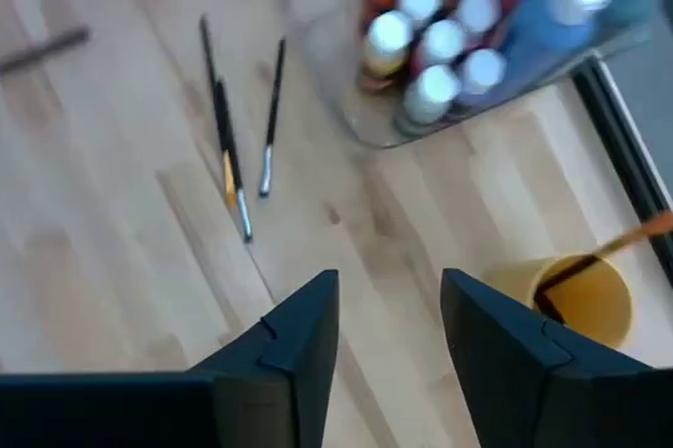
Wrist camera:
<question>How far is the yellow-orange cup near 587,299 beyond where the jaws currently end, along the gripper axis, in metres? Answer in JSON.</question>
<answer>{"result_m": 0.19}</answer>
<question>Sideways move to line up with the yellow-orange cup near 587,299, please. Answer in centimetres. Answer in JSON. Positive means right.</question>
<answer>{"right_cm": 17}</answer>
